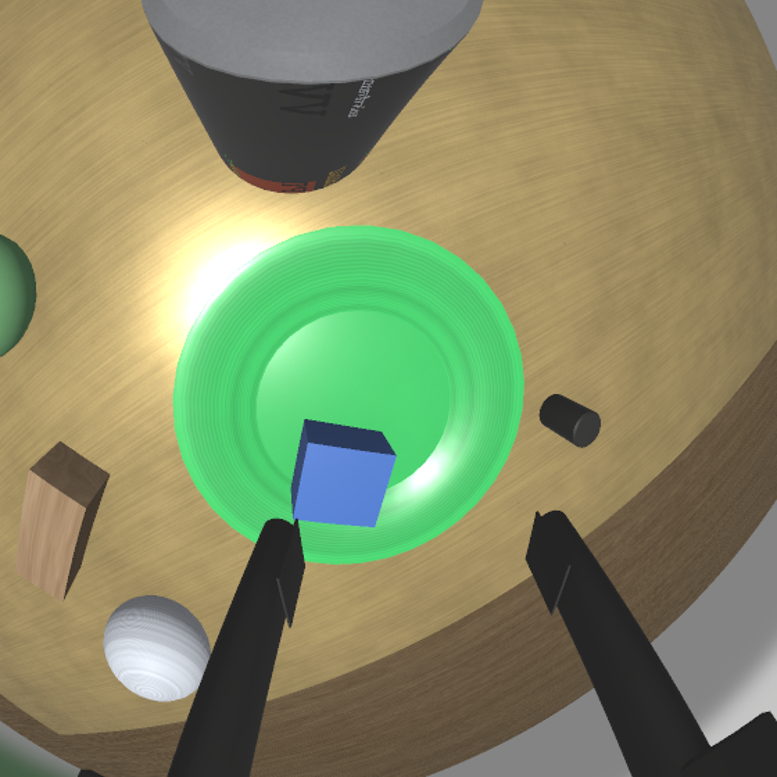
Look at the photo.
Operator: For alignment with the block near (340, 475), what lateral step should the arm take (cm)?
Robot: left by 2.8
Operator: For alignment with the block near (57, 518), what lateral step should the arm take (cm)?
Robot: left by 16.5
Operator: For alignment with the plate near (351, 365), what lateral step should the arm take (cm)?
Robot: left by 2.4
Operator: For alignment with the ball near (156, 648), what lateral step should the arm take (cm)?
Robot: left by 12.7
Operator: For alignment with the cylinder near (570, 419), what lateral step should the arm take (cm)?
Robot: right by 9.0
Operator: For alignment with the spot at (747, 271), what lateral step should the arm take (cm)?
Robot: right by 34.9
